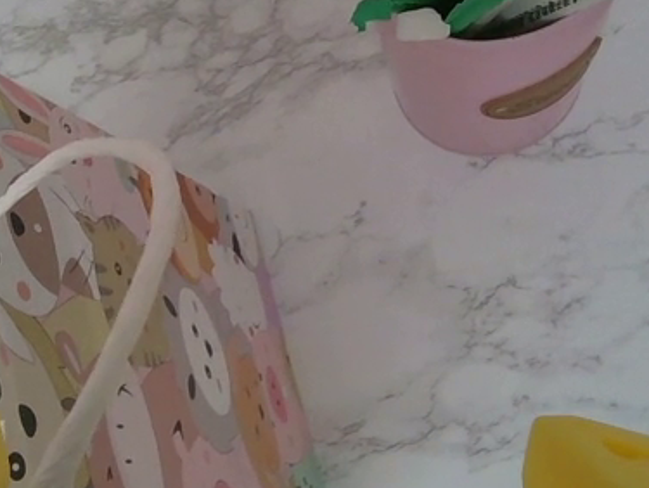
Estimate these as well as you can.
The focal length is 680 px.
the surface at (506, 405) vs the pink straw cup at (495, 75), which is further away The surface at (506, 405) is further.
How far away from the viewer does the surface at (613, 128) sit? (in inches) It's roughly 15.0 in from the lens.
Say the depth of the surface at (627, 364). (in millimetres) Approximately 365 mm.
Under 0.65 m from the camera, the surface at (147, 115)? Yes.
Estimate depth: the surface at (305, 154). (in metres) Looks like 0.417 m.
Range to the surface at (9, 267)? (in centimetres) Its depth is about 16.1 cm.
